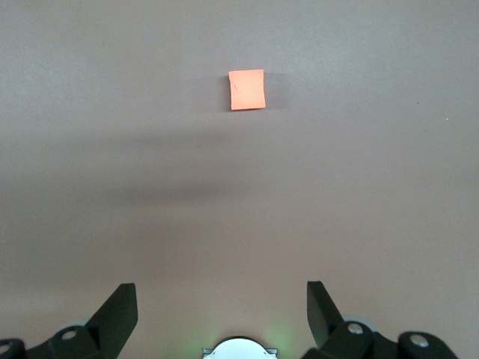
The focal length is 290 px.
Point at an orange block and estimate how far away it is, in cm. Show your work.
Position in the image: (247, 89)
Edge pixels: (245, 70), (248, 109)
Span in pixels = √((248 − 245)² + (109 − 70)²) = 39 px
Actual span ≈ 6.5 cm
Depth = focal length × actual span ÷ span in pixels = 290 × 6.5 ÷ 39 = 48.3 cm
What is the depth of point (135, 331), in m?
0.706
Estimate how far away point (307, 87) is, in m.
0.542
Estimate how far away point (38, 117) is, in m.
0.569
